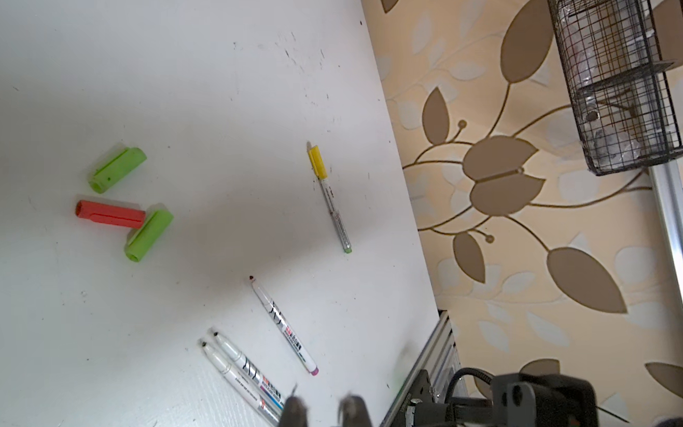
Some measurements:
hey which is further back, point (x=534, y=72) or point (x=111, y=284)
My answer is point (x=534, y=72).
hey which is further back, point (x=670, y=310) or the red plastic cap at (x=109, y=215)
My answer is point (x=670, y=310).
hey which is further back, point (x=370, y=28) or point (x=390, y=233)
My answer is point (x=370, y=28).
